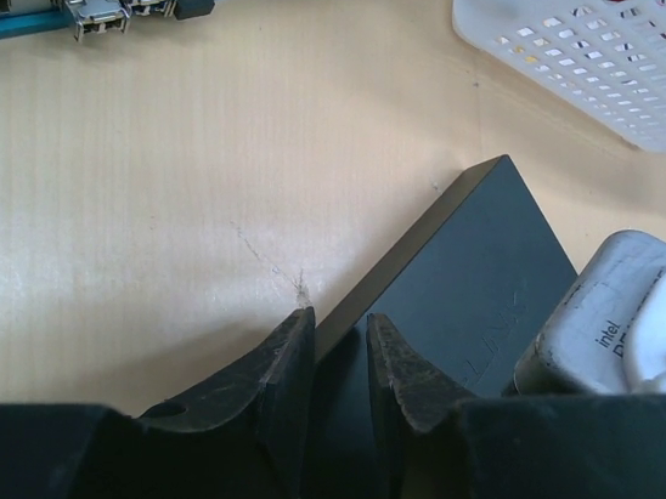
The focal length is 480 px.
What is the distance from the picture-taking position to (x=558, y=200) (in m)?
0.26

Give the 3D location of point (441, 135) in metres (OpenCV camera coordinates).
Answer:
(0.051, -0.053, 0.220)

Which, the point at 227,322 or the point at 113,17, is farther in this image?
the point at 227,322

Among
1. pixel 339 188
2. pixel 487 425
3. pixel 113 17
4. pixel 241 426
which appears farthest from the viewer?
pixel 339 188

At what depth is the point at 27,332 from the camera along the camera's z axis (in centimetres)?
13.0

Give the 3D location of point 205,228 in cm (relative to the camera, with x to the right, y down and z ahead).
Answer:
(-4.1, -0.7, 15.9)

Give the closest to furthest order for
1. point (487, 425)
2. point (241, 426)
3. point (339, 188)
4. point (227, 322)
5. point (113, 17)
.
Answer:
point (487, 425), point (241, 426), point (113, 17), point (227, 322), point (339, 188)

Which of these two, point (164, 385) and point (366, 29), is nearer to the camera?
point (164, 385)

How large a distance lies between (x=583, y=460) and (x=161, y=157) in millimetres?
150

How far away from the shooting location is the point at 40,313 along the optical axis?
5.21 inches

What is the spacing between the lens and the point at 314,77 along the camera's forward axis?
0.19 metres

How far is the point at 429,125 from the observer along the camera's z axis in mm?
217

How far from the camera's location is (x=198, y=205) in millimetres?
159

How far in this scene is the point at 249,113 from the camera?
173 mm

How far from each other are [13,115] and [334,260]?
0.11 metres

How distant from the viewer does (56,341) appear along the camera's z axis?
13.3 centimetres

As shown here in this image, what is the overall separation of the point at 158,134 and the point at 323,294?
0.08 m

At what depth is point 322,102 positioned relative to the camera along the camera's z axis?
189mm

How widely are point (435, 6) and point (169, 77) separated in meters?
0.14

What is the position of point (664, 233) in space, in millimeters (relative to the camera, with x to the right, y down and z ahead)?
(233, -11, 321)

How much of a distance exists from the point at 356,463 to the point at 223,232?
0.09 metres

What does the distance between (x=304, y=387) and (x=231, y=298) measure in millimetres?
42

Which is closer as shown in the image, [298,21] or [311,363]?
[311,363]
